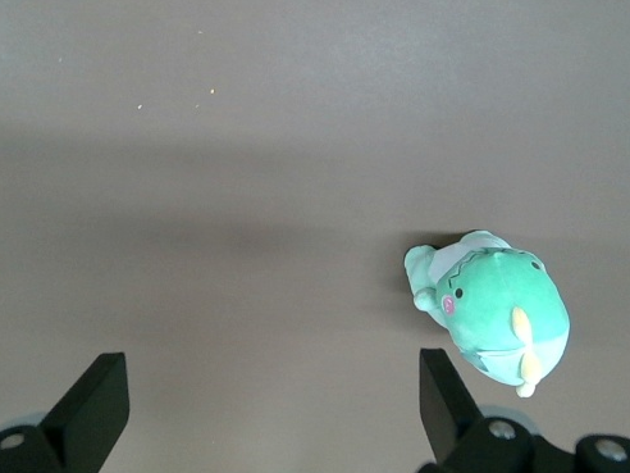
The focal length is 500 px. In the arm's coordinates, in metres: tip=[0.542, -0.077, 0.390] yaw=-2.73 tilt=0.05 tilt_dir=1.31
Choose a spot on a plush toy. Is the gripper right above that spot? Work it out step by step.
Plush toy: pixel (489, 291)
Where the gripper would land: (304, 177)
Offset right in the picture ≈ 0.152 m
Offset up in the picture ≈ -0.067 m
Picture right, in the arm's axes = (cos(yaw), sin(yaw)) = (cos(-2.73), sin(-2.73)) = (-0.916, -0.400)
Picture up, in the arm's axes = (-sin(yaw), cos(yaw)) = (0.400, -0.916)
Move = offset right × picture right + offset up × picture up = 0.152 × (-0.916, -0.400) + (-0.067) × (0.400, -0.916) = (-0.166, 0.001) m
Goal = tip + move = (0.542, -0.077) + (-0.166, 0.001) = (0.376, -0.076) m
Length of the move = √((-0.166)² + 0.001²) = 0.166 m
Lined up (within 0.02 m)? 0.166 ≥ 0.02, so no
